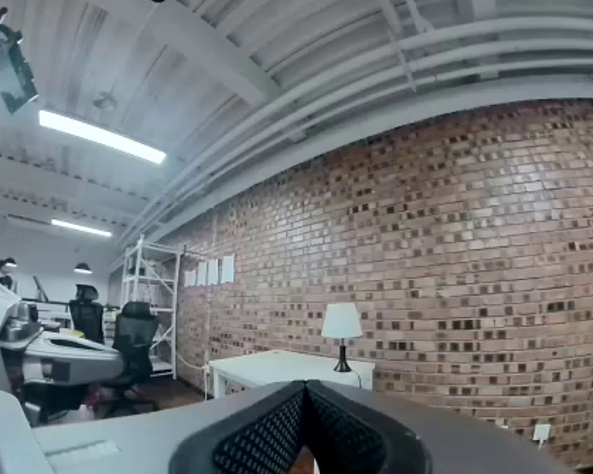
Find the real distance, not the image one, between pixel (x=183, y=278) and pixel (x=164, y=193). [cm]
~122 centimeters
Does pixel (x=164, y=193) fall at a range of less than 640 centimeters from the camera?
yes
does the camera sit more than 100 centimeters from pixel (x=181, y=176)
yes
